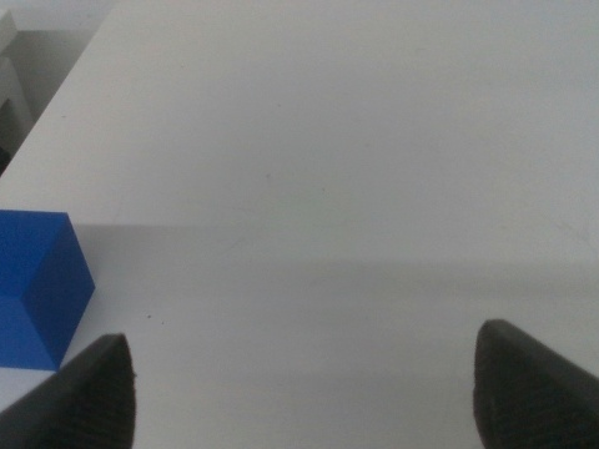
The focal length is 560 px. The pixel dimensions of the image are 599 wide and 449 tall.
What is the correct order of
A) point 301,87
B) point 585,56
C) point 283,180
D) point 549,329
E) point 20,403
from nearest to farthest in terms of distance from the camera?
point 20,403, point 549,329, point 283,180, point 301,87, point 585,56

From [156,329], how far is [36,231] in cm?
6.6

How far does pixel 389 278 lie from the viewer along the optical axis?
274mm

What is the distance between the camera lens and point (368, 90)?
423 mm

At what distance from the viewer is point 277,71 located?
0.450m

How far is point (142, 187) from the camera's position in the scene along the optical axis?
33.5cm

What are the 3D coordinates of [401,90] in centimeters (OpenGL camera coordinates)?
(7.6, 10.0, -42.2)

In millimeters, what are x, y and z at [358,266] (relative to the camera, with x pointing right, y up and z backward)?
(30, -21, -282)

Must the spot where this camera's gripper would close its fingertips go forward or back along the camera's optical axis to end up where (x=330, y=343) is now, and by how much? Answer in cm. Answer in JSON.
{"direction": "forward", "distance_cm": 12.6}

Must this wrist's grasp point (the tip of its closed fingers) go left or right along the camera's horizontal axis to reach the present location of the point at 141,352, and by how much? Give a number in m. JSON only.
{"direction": "left", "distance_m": 0.071}

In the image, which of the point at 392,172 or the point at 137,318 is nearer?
the point at 137,318

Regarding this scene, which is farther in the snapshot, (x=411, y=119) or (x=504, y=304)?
(x=411, y=119)

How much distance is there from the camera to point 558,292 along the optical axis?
10.44 inches

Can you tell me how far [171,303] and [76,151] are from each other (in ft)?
0.510

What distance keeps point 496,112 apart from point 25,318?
0.320 m

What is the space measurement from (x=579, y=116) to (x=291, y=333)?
10.50 inches

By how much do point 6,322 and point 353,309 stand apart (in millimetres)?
144

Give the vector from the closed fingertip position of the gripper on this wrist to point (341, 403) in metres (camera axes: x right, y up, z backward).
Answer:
(0.013, -0.041, -0.104)

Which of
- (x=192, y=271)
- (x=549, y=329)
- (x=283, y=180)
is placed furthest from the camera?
(x=283, y=180)

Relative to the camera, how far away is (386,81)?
433 mm

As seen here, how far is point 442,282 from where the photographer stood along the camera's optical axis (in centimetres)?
27.2

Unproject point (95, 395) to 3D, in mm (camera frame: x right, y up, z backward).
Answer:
(-35, -29, -96)

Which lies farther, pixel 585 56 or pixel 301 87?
pixel 585 56

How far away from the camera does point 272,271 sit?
280 millimetres

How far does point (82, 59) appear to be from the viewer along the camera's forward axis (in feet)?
1.553

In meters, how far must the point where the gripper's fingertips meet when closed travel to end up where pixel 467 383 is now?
0.132

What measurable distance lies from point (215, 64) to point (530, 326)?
324 mm
